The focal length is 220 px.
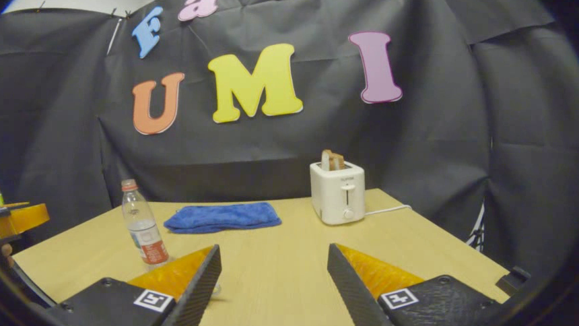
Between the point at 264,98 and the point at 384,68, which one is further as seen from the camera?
the point at 264,98

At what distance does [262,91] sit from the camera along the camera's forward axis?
75.5 cm

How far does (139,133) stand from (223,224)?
0.668 meters

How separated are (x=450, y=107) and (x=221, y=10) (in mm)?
1102

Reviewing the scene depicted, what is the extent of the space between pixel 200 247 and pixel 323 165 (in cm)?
44.4

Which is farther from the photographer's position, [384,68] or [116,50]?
[116,50]

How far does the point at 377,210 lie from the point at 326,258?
292 mm

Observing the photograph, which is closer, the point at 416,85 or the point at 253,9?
the point at 416,85

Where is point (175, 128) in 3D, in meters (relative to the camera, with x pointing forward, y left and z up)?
(0.804, 0.476, 0.161)

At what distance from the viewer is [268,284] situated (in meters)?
0.335

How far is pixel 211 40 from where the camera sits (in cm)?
76.4

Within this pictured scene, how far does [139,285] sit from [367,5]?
104.9 centimetres

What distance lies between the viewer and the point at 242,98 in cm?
77.0

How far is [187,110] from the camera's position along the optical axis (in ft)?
2.605

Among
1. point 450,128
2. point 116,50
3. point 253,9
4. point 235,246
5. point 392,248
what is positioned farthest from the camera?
point 116,50

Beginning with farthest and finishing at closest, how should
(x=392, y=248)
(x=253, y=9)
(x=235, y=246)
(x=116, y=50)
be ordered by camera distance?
1. (x=116, y=50)
2. (x=253, y=9)
3. (x=235, y=246)
4. (x=392, y=248)

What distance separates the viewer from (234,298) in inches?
11.41

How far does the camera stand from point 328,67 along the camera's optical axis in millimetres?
692

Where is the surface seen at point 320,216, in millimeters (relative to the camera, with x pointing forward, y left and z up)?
(602, -90, -175)

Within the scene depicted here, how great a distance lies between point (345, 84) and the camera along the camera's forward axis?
681mm

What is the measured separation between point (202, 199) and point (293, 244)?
0.507m

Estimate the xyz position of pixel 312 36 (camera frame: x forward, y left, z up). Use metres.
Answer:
(0.695, -0.099, 0.549)

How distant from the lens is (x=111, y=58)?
0.797 metres
